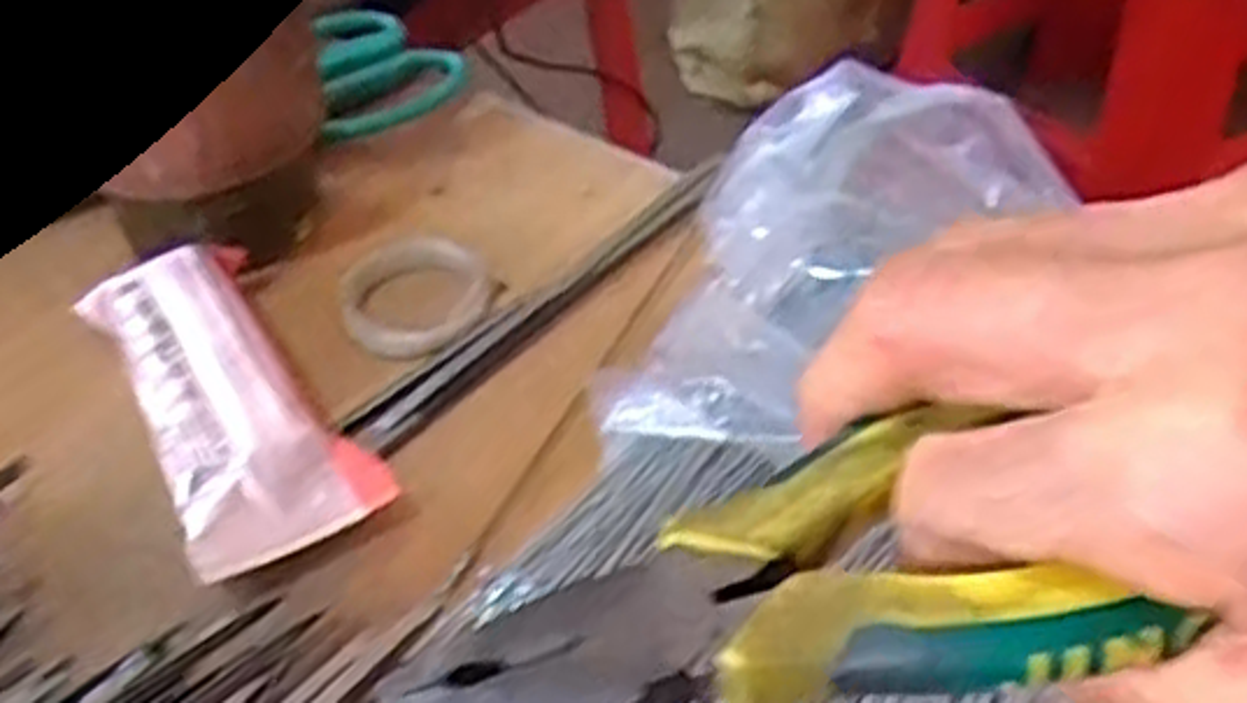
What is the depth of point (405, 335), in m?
0.412
